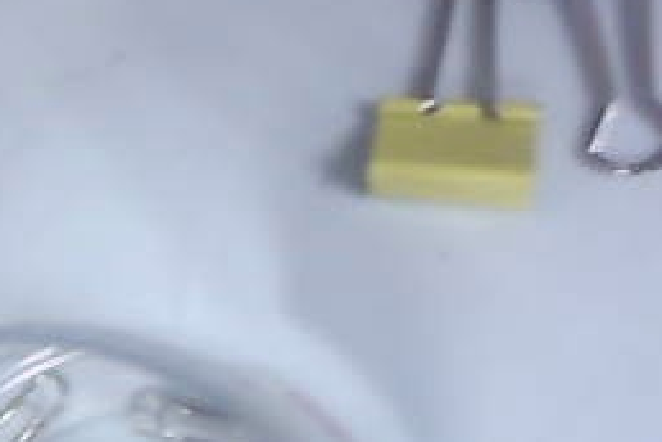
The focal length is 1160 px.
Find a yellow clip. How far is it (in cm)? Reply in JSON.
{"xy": [450, 152], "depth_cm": 18.6}
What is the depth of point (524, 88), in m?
0.192
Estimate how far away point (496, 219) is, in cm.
19.2
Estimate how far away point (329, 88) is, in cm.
19.9
